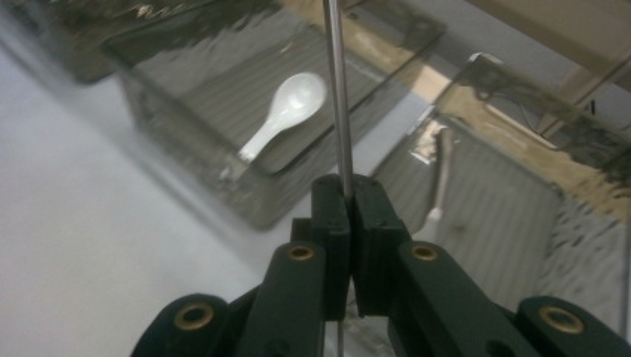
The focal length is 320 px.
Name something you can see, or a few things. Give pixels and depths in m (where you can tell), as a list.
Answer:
- thin metal rod (338,89)
- white spoon (287,112): 0.293 m
- pale-handled utensil (442,174): 0.309 m

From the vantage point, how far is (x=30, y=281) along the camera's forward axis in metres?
0.192

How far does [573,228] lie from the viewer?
0.878 feet

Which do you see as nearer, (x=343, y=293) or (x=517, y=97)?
(x=343, y=293)

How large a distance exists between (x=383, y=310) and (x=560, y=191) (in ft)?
1.119

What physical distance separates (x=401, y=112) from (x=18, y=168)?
13.11 inches

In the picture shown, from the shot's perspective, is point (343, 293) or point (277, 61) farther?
point (277, 61)

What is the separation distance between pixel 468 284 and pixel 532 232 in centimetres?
28.8

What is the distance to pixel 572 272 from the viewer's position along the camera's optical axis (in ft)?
0.761

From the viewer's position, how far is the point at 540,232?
0.294m

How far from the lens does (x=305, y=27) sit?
1.284 feet

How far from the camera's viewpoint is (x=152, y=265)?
21.1 cm

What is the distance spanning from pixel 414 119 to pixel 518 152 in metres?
0.112

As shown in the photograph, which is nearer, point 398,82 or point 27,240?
point 27,240

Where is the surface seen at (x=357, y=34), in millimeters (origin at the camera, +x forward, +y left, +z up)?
(379, -50, 169)

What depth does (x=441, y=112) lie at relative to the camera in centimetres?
35.7

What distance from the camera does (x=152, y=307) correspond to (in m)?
0.198

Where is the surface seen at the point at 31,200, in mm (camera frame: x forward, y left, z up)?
(219, 193, -15)
